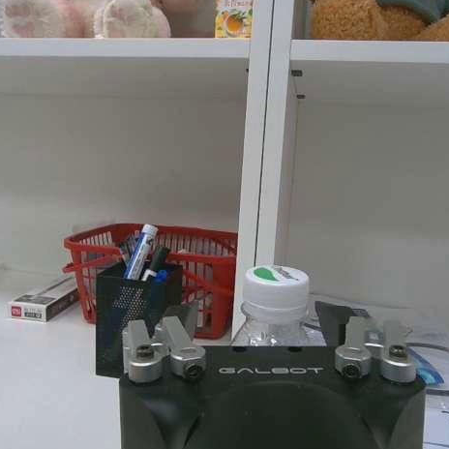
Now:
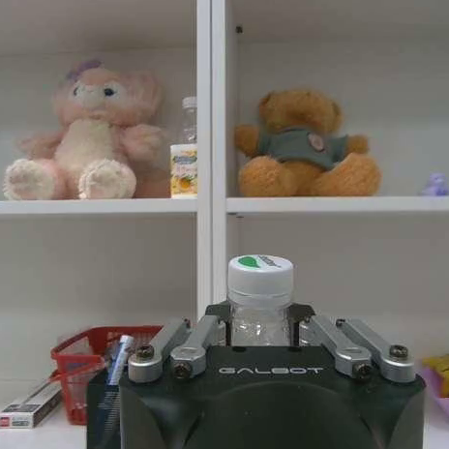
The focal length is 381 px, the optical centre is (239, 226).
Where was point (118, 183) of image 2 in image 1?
[144, 21]
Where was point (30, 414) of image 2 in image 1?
[43, 306]
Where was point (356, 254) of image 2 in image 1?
[446, 157]
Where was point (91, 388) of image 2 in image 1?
[103, 281]
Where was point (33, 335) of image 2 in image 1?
[55, 227]
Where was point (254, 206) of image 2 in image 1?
[331, 53]
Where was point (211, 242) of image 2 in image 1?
[266, 104]
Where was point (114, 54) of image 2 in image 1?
out of view
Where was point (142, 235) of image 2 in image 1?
[178, 118]
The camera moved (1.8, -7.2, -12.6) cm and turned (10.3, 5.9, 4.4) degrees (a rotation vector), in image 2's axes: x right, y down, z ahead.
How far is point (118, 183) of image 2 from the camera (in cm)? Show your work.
In image 1: (144, 21)
Lens distortion: small
With the camera's turn undone = (144, 21) rotated by (-10.3, -5.9, -4.4) degrees = (97, 106)
Parallax in y = 106 − 183 = -77 px
Pixels from centre = 106 − 226 = -120 px
Depth = (focal length × move down − pixels from centre × move ahead) ÷ parallax = (381 × (-7.2) − (-120) × (-12.6)) ÷ (-77) = (-2743.2 − 1512) ÷ (-77) = -4255.2 ÷ (-77) = 55.3 cm
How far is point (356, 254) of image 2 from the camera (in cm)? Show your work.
In image 1: (446, 157)
Lens distortion: small
With the camera's turn undone = (446, 157) rotated by (-10.3, -5.9, -4.4) degrees = (392, 215)
Parallax in y = 215 − 254 = -39 px
Pixels from centre = 215 − 226 = -11 px
Depth = (focal length × move down − pixels from centre × move ahead) ÷ parallax = (381 × (-7.2) − (-11) × (-12.6)) ÷ (-39) = (-2743.2 − 138.6) ÷ (-39) = -2881.8 ÷ (-39) = 73.9 cm
